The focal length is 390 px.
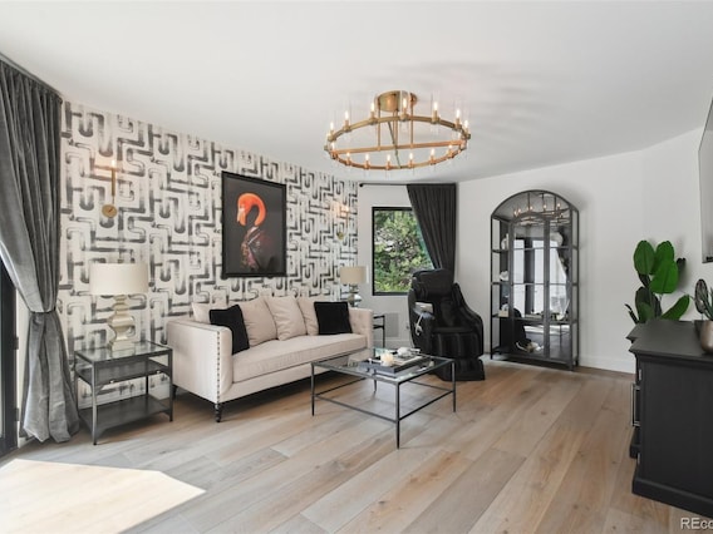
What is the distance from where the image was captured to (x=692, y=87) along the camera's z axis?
263 centimetres

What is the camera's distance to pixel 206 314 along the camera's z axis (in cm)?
347

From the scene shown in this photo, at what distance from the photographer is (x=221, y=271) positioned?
12.8 feet

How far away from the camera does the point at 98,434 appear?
2.63 m

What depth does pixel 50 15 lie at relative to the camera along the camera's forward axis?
1926 mm

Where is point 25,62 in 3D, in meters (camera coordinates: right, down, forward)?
(-1.98, -1.23, 2.35)

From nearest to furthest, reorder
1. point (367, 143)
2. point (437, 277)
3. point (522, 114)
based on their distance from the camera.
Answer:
point (522, 114)
point (367, 143)
point (437, 277)

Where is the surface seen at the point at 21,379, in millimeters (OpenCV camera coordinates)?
(-2184, 734, 2559)

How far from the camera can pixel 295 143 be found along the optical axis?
384cm

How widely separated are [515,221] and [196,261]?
3.62 m

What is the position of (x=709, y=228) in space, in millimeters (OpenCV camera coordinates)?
(2178, -236, 2373)

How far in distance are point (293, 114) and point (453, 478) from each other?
9.17 feet

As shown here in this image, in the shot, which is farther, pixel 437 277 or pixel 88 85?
pixel 437 277

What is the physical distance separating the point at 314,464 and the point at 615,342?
374cm

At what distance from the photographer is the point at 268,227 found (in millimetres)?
4319

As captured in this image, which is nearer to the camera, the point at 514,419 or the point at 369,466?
the point at 369,466

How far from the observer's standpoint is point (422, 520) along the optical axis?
1.79 m

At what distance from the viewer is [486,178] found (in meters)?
5.25

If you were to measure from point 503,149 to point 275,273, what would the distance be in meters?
2.79

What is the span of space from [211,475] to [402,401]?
1.65 meters

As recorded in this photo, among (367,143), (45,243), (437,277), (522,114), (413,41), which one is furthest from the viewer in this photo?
(437,277)

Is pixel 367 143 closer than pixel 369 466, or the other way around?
pixel 369 466

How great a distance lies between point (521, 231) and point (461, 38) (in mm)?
3063
